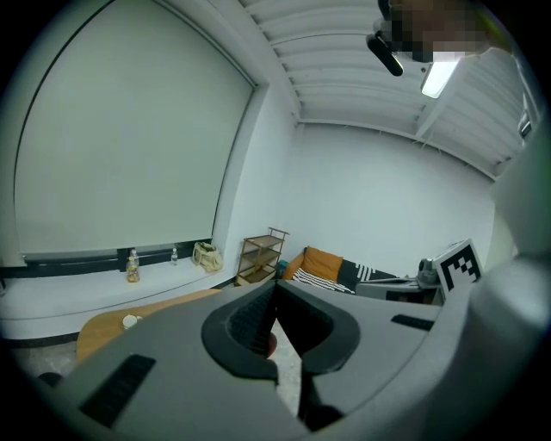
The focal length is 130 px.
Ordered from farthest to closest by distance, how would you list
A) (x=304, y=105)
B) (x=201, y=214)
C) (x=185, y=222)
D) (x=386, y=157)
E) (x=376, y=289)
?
(x=304, y=105), (x=386, y=157), (x=201, y=214), (x=185, y=222), (x=376, y=289)

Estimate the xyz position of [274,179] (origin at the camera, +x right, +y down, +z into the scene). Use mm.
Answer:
(-15, -591, 1940)

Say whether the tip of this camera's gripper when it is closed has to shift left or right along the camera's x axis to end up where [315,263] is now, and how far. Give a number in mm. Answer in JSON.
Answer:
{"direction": "right", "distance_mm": 573}

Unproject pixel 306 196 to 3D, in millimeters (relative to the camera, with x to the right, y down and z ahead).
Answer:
(526, -355, 2106)

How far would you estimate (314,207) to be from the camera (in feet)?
6.733

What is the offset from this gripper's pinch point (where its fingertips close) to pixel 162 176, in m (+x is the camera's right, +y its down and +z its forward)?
(-0.885, -0.381, 0.691)

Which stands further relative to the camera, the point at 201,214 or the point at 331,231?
the point at 331,231

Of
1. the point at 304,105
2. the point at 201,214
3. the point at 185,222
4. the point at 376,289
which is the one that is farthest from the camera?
the point at 304,105

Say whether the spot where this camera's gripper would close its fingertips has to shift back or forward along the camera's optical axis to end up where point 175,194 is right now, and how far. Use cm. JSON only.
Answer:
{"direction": "forward", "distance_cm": 82.9}

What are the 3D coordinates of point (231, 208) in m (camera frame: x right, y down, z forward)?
(-0.466, -0.108, 1.337)

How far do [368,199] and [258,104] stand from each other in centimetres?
198.4

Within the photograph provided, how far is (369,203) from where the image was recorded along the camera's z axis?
1.716m

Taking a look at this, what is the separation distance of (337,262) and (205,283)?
1.752m

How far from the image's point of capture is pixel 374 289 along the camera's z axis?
0.192m

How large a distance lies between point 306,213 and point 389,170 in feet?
5.027

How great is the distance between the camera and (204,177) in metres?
1.161

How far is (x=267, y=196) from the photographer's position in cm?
188.7

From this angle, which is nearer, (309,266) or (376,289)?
(376,289)

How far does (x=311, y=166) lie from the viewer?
2088mm

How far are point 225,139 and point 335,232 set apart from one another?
1939 mm

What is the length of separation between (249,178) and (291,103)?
1.482 m

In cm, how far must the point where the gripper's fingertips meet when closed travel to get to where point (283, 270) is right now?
209.0

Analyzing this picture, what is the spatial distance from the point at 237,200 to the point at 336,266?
1.610 m

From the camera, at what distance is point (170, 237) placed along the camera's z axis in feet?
3.199

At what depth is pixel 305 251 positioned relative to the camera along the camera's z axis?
2028 mm

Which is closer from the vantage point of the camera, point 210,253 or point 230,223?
point 210,253

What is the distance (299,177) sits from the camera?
2.163 metres
